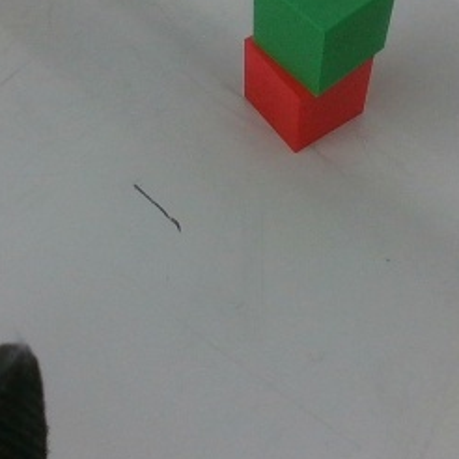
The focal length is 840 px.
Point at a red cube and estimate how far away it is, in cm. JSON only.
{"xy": [303, 114], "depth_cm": 44.8}
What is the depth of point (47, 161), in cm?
47.6
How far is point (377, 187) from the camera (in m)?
0.466
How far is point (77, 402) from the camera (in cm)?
40.7
